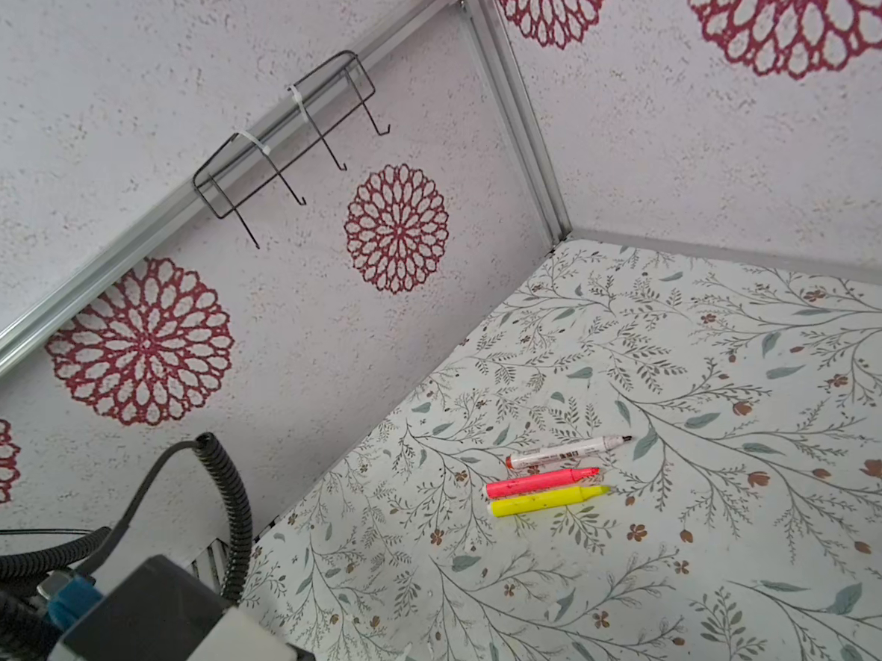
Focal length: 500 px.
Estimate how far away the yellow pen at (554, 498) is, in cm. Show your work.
Physical size ~ 11.7 cm
Edge pixels: (491, 509), (609, 489)
Size in pixels = sqrt((609 - 491)**2 + (509 - 489)**2) = 120 px
Depth = focal length * physical size / size in pixels = 500 * 11.7 / 120 = 48.8 cm
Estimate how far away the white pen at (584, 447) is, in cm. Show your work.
Physical size ~ 13.3 cm
Edge pixels: (504, 464), (633, 438)
Size in pixels = sqrt((633 - 504)**2 + (464 - 438)**2) = 132 px
Depth = focal length * physical size / size in pixels = 500 * 13.3 / 132 = 50.4 cm
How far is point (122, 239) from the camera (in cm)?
56.0
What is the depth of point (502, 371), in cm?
67.7
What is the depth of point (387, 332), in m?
0.790
